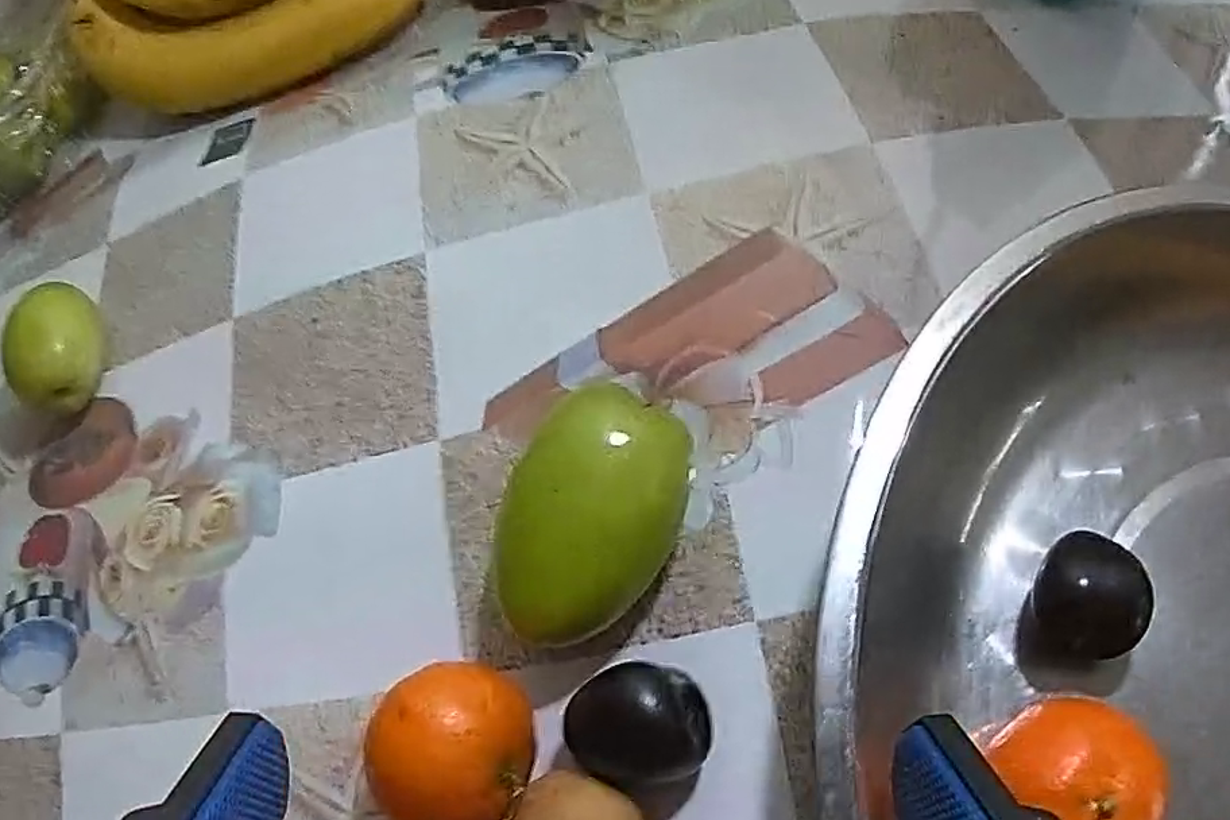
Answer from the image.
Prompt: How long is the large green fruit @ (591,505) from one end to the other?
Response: 5.3 cm

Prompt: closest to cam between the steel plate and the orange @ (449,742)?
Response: The orange

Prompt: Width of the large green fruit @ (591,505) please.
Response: 3.5 cm

